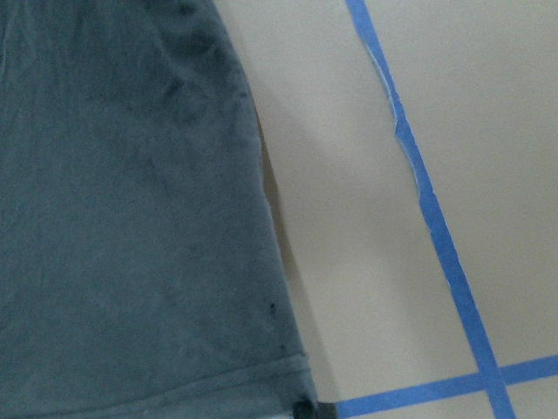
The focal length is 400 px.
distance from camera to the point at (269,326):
8.3 inches
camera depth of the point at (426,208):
8.8 inches
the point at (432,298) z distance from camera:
8.8 inches
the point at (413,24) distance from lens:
8.9 inches
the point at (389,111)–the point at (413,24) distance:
2.0 inches
